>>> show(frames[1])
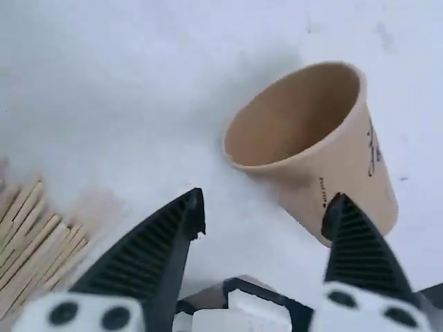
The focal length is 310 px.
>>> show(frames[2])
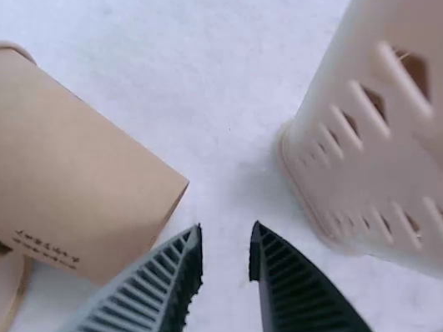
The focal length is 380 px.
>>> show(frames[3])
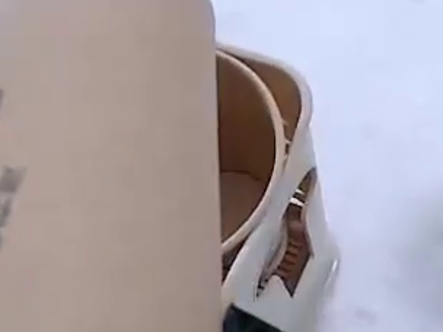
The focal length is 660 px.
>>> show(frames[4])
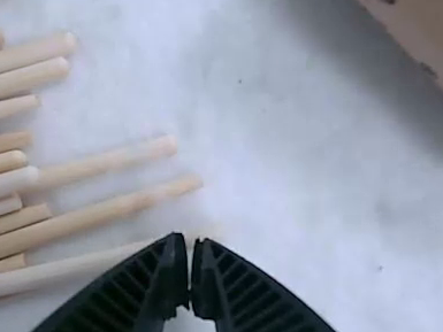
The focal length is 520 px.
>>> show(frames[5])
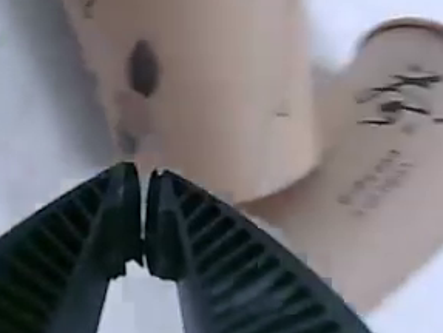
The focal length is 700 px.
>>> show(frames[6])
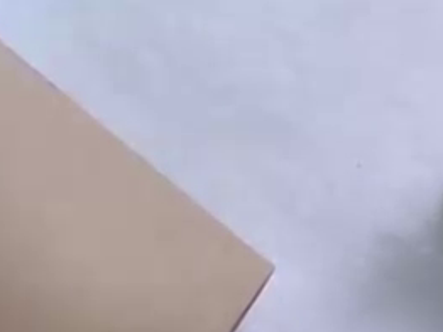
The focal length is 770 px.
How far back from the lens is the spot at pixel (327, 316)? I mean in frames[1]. 7.3 cm
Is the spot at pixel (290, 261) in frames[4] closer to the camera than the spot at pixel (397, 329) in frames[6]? yes
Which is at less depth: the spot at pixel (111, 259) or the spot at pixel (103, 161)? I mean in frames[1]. the spot at pixel (111, 259)
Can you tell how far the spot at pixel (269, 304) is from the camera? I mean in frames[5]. 9.8 cm
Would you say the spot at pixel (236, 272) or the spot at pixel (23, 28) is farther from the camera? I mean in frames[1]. the spot at pixel (236, 272)
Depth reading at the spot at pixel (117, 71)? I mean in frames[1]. 18.3 cm
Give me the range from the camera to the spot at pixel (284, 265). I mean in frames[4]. 14.4 cm
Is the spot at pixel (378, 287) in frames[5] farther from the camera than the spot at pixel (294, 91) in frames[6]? yes
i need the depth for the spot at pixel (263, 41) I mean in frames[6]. 18.6 cm
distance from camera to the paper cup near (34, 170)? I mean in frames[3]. 13.0 cm
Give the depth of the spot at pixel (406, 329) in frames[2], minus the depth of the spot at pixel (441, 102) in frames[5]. -4.1 cm
